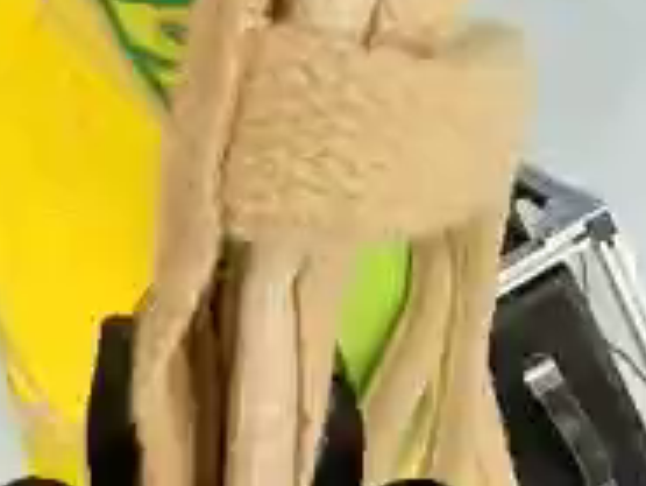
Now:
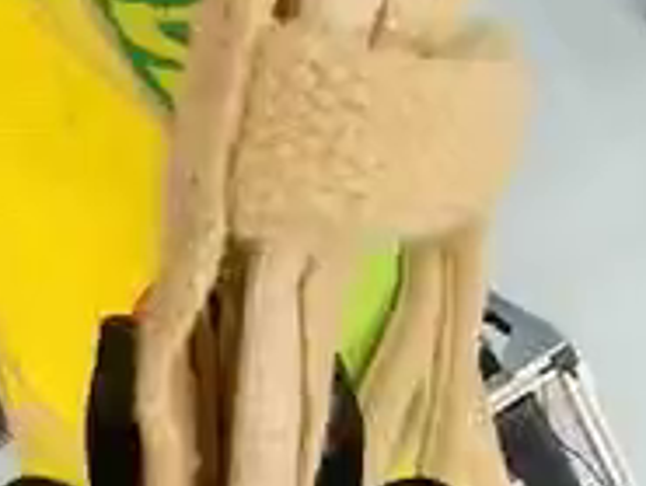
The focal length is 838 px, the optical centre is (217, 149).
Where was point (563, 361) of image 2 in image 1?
[600, 230]
